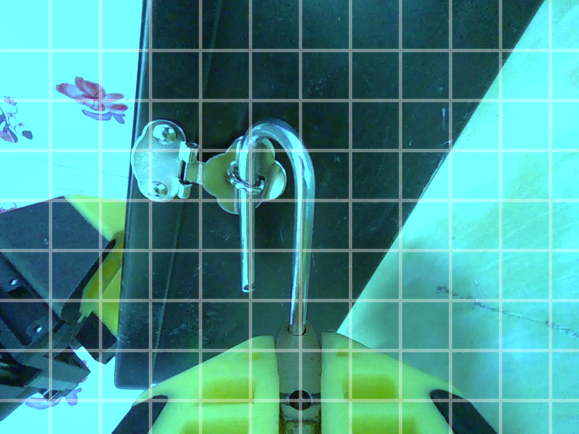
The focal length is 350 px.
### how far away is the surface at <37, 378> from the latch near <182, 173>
About 130 millimetres, straight-line.

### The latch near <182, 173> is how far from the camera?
About 91 millimetres.

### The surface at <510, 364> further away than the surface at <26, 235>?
no

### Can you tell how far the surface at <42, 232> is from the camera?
The camera is 155 millimetres from the surface at <42, 232>.

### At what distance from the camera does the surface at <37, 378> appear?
About 151 millimetres.

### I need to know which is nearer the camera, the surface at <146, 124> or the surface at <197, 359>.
The surface at <146, 124> is nearer the lens.

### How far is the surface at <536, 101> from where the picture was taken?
The camera is 80 millimetres from the surface at <536, 101>.

